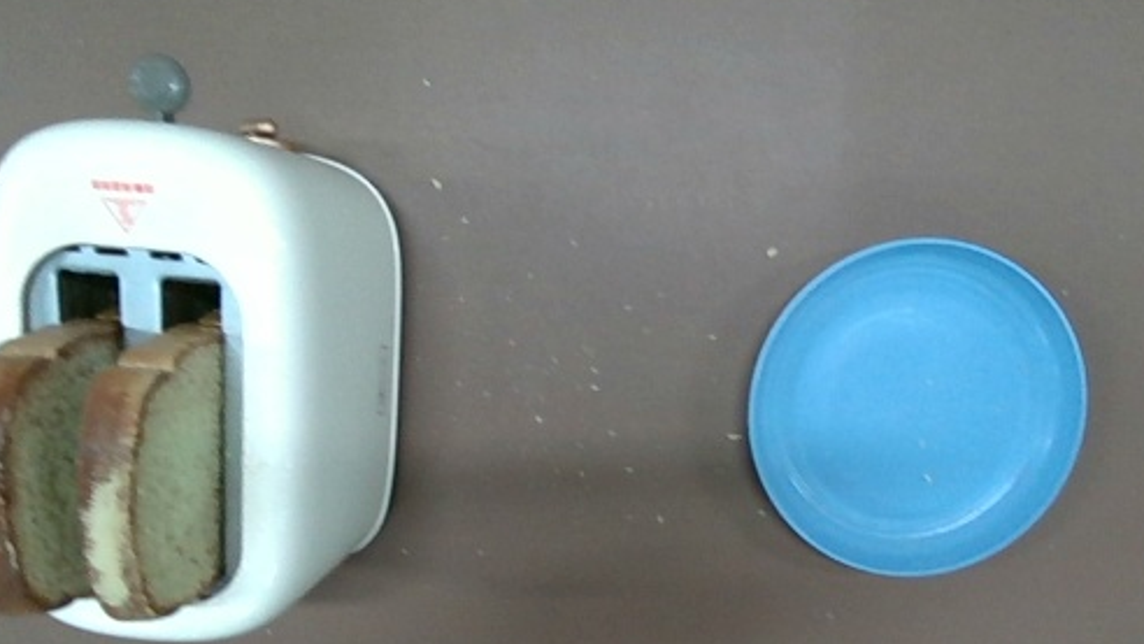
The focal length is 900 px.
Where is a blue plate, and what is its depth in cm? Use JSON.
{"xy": [919, 384], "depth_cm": 53.7}
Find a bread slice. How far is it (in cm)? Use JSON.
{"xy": [15, 408], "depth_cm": 31.2}
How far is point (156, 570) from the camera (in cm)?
33.6
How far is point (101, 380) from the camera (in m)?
0.310
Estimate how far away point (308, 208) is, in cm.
39.2
